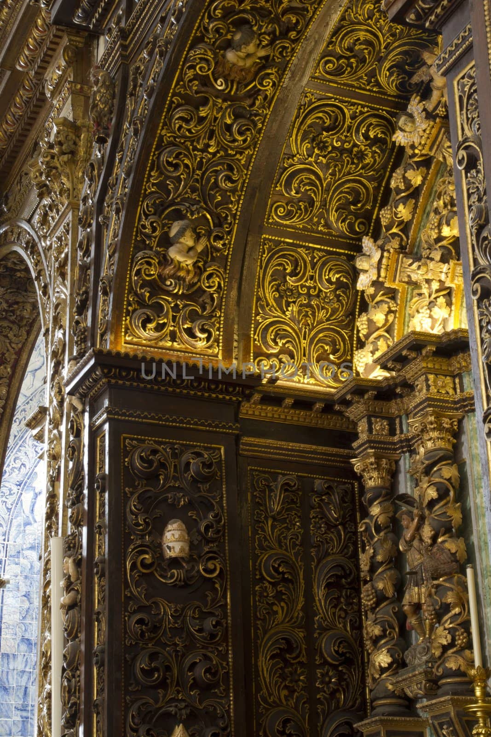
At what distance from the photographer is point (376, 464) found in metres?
6.35

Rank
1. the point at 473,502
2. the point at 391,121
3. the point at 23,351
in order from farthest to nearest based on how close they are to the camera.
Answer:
the point at 23,351 → the point at 391,121 → the point at 473,502

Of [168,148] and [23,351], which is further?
[23,351]

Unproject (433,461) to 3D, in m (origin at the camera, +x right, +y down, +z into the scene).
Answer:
(0.97, 0.48, 5.96)

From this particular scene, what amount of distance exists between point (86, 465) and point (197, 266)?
130cm

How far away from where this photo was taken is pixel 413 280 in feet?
21.5

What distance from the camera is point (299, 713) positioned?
625 centimetres

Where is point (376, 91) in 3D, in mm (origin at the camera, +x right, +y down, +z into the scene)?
(767, -1617, 6730)

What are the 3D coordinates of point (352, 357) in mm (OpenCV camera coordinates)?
(658, -66, 7062)

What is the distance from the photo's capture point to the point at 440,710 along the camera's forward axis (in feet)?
17.9

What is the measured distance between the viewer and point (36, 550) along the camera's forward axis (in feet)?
41.3

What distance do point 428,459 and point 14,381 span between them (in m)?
5.65

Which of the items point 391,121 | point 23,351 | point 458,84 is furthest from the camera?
point 23,351

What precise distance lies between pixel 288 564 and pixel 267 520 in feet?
0.90

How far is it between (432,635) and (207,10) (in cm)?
348

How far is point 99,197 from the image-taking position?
6.88 metres

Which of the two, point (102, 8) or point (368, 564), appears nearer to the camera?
point (368, 564)

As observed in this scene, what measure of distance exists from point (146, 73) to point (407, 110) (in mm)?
1516

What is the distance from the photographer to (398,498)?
6160mm

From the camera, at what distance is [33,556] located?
41.3 ft

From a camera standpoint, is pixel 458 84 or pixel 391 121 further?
pixel 391 121

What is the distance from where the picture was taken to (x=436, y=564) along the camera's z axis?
5.68 meters

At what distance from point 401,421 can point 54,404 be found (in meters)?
2.25
